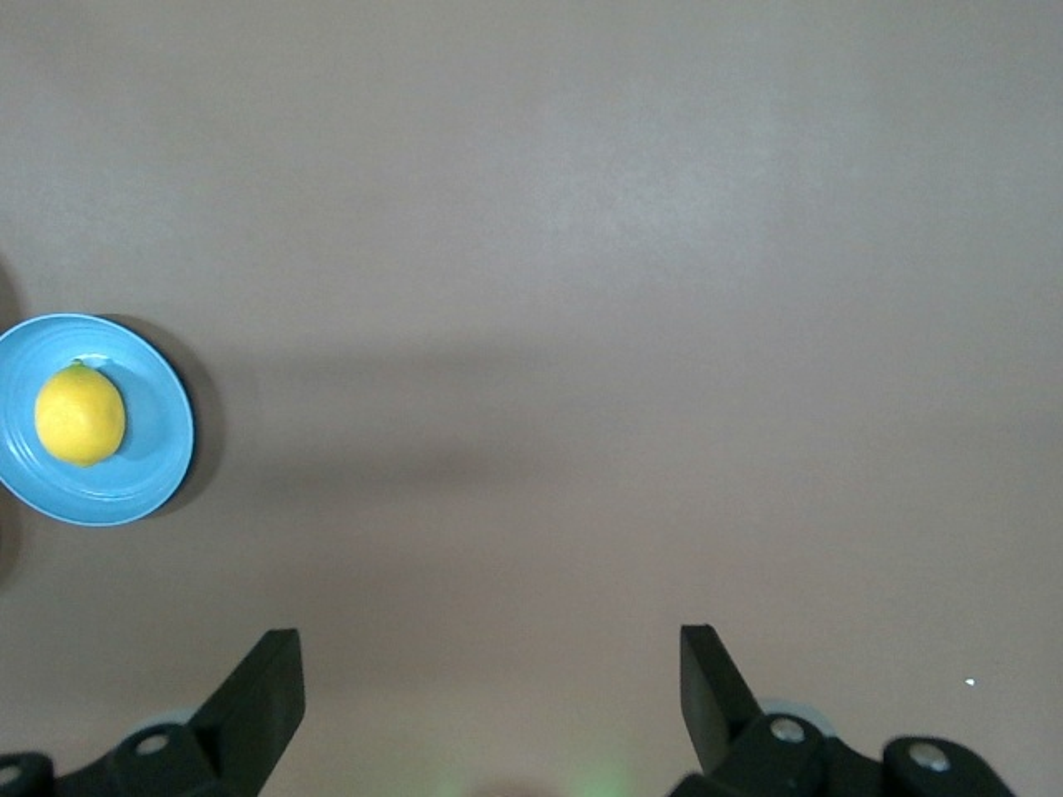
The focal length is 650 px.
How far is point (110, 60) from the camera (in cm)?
53.5
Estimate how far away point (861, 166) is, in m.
0.546
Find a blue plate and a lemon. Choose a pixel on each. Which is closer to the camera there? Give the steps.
Blue plate: at (123, 488), depth ≈ 60.3 cm
Lemon: at (78, 414), depth ≈ 53.8 cm
Comparison: 53.8 < 60.3
Closer: lemon
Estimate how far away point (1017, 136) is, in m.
0.540
